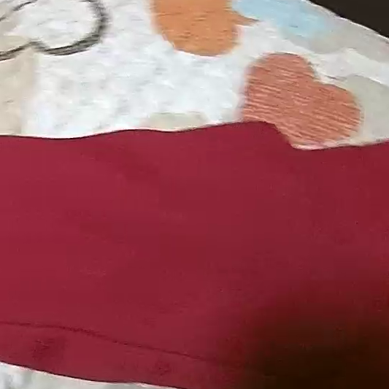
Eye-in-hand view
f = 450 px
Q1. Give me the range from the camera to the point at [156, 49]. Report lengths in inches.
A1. 12.5 in

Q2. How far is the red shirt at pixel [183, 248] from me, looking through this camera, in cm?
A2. 19.7 cm

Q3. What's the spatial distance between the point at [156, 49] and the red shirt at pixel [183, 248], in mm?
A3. 179 mm

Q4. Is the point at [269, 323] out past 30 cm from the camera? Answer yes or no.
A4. no

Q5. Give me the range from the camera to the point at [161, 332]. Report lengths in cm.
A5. 17.7 cm

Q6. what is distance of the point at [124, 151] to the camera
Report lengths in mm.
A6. 230 mm

